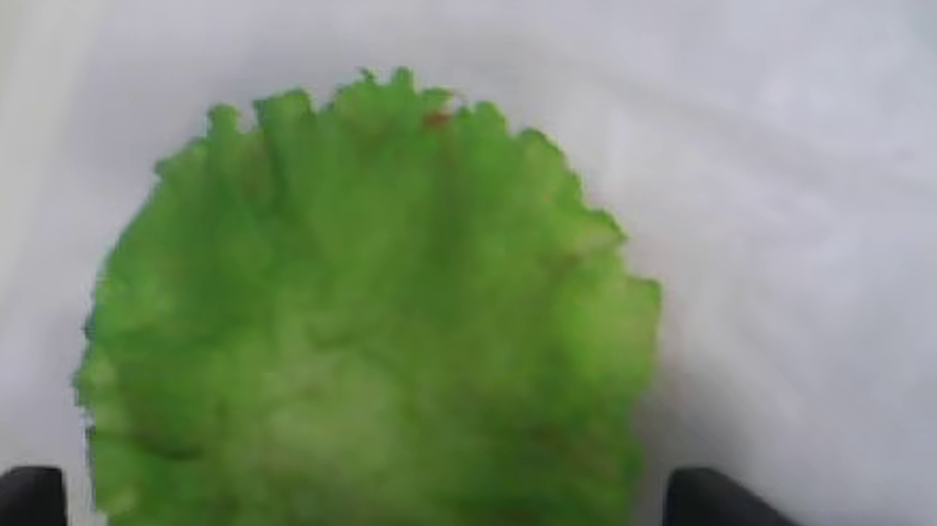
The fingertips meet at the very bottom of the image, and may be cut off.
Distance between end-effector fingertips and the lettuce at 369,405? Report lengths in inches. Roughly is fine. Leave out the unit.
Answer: 2
